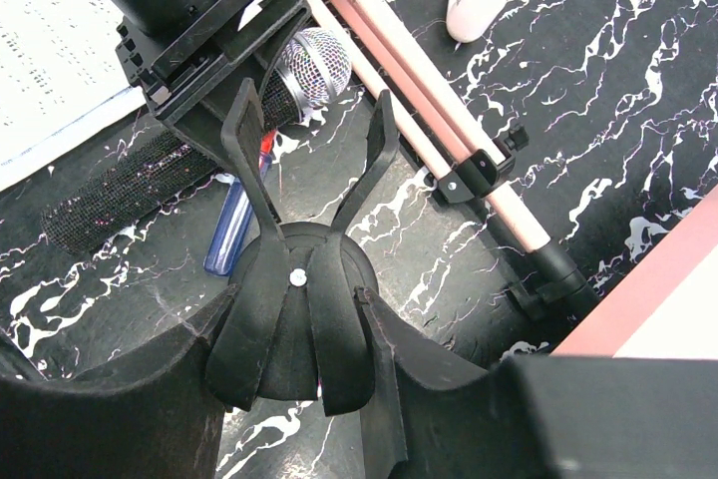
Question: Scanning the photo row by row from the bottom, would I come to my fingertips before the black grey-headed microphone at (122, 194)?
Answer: yes

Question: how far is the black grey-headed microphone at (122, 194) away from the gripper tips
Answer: 8.0 inches

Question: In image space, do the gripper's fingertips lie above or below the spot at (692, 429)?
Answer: above

